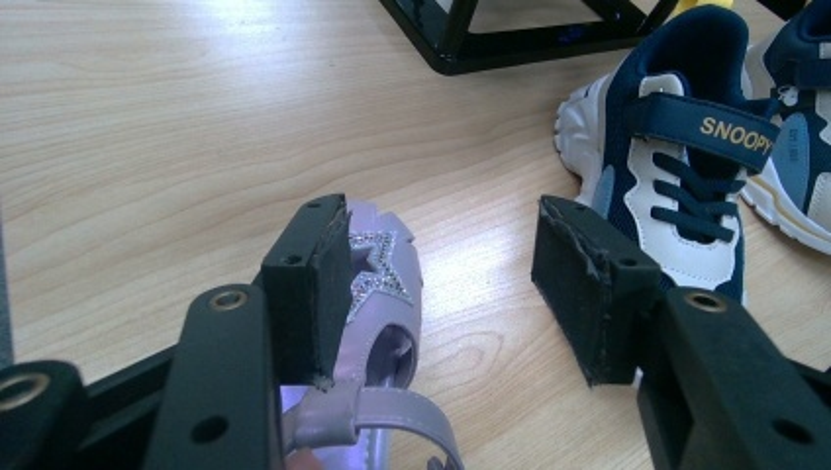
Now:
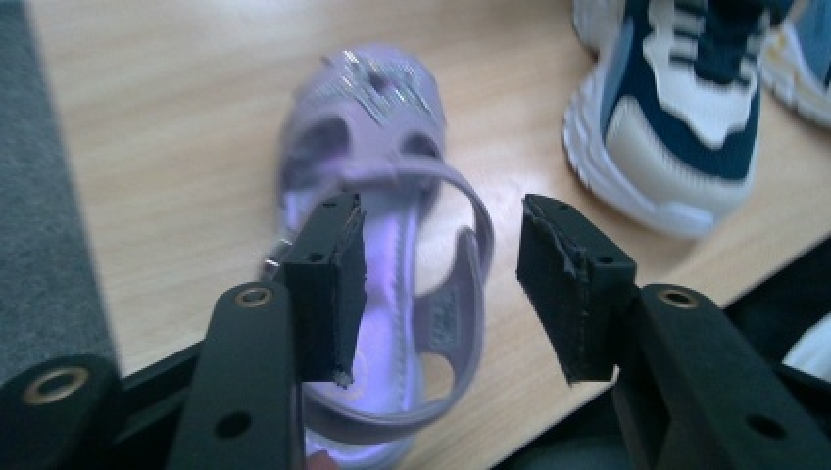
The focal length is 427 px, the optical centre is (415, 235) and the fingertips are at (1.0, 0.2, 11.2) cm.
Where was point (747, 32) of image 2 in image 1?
[726, 190]
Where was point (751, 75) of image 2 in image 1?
[733, 228]
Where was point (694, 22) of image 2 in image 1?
[674, 178]
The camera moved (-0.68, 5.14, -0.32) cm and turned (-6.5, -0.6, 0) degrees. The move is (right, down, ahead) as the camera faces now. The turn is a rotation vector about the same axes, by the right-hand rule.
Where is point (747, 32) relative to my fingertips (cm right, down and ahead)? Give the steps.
In image 1: (726, 190)
Lens distortion: small
Corrected for the turn = (726, 190) rotated by (6.5, 0.6, 0) degrees = (739, 140)
Disparity in y = 140 - 32 = 108 px
Pixels from centre = 140 - 235 = -95 px
Depth = (focal length × move down - pixels from centre × move ahead) / disparity = (427 × 5.14 - (-95) × (-0.32)) / 108 = (2194.78 - 30.4) / 108 = 2164.38 / 108 = 20.0 cm
Right of the camera ≈ 15.7 cm
Down from the camera ≈ -9.6 cm
From the fingertips = (right, down, depth) - fingertips = (15.7, -9.6, 20.0) - (1.0, 0.2, 11.2) = (14.7, -9.8, 8.8) cm
If I closed now, would that point be between the fingertips? no
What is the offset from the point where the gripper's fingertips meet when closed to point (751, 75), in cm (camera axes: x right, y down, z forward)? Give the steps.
In image 1: (733, 228)
Lens distortion: small
Corrected for the turn = (733, 228) rotated by (6.5, 0.6, 0) degrees = (743, 179)
Disparity in y = 179 - 75 = 104 px
Pixels from centre = 179 - 235 = -56 px
Depth = (focal length × move down - pixels from centre × move ahead) / disparity = (427 × 5.14 - (-56) × (-0.32)) / 104 = (2194.78 - 17.92) / 104 = 2176.86 / 104 = 20.9 cm
Right of the camera ≈ 16.7 cm
Down from the camera ≈ -7.9 cm
From the fingertips = (right, down, depth) - fingertips = (16.7, -7.9, 20.9) - (1.0, 0.2, 11.2) = (15.7, -8.1, 9.7) cm
If I closed now, would that point be between the fingertips? no
